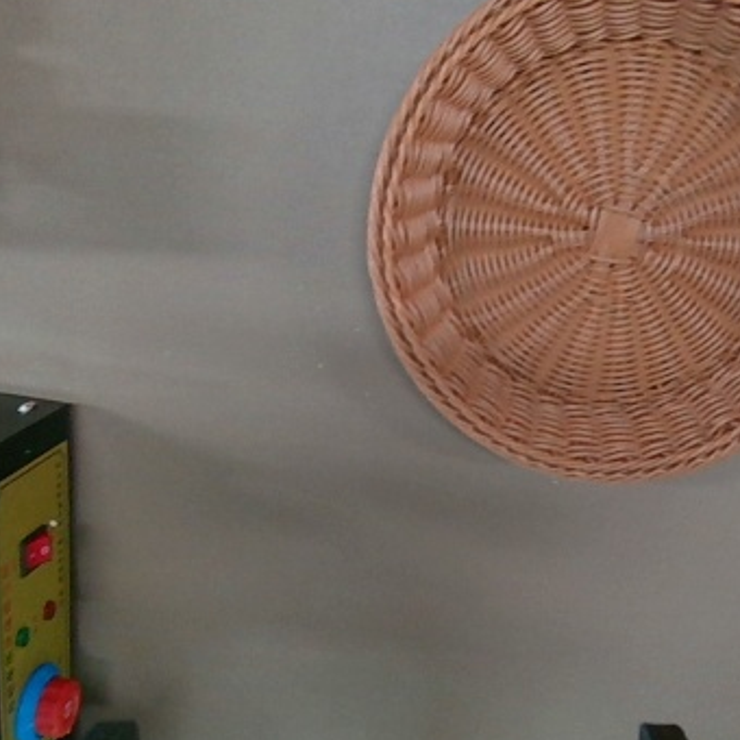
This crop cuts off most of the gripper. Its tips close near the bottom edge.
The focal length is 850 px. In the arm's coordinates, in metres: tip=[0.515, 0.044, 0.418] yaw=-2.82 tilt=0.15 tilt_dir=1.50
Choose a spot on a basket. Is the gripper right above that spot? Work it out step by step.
Basket: pixel (630, 203)
Going straight down, the gripper lands at: (470, 365)
Gap right in the image: about 0.098 m
Gap up in the image: about 0.096 m
Image right, in the arm's axes = (cos(yaw), sin(yaw)) = (cos(-2.82), sin(-2.82)) = (-0.949, -0.316)
Image up, in the arm's axes = (-sin(yaw), cos(yaw)) = (0.316, -0.949)
Move = gap right * image right + gap up * image up = 0.098 * (-0.949, -0.316) + 0.096 * (0.316, -0.949) = (-0.063, -0.122) m
Goal = tip + move = (0.515, 0.044) + (-0.063, -0.122) = (0.452, -0.078) m
Length of the move = sqrt((-0.063)^2 + (-0.122)^2) = 0.137 m
Lined up (within 0.02 m)? 0.137 >= 0.02, so no
